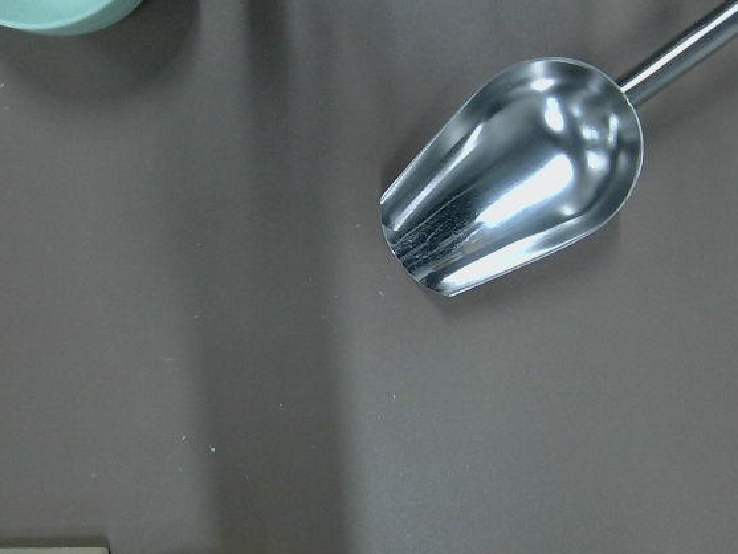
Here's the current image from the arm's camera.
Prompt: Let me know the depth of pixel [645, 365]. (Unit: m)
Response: 0.363 meters.

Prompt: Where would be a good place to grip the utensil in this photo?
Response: By its rod-like handle

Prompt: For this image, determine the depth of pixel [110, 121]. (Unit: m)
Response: 0.383 meters.

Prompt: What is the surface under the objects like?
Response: Plain, smooth and grey-brown

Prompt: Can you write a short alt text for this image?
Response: Shiny metal scoop on a dark tabletop

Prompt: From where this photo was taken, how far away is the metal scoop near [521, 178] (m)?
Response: 0.342 meters.

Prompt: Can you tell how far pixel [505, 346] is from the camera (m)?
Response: 0.369 meters.

